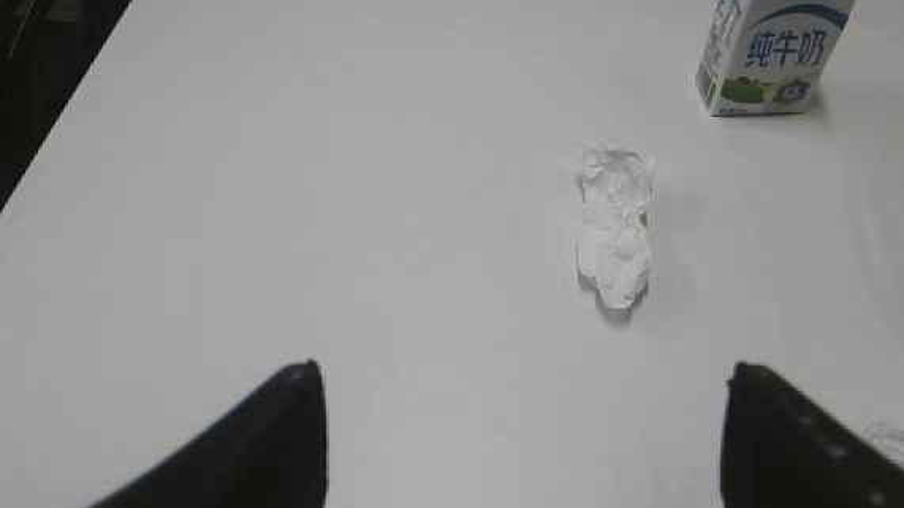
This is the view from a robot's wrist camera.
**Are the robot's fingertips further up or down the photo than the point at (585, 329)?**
Down

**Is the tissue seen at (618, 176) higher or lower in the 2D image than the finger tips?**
Higher

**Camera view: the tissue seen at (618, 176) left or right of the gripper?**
Right

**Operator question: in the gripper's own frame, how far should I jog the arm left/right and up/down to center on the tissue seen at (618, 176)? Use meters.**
Right: 0.056 m / down: 0.060 m

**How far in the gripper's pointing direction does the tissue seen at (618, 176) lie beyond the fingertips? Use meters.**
About 0.299 m

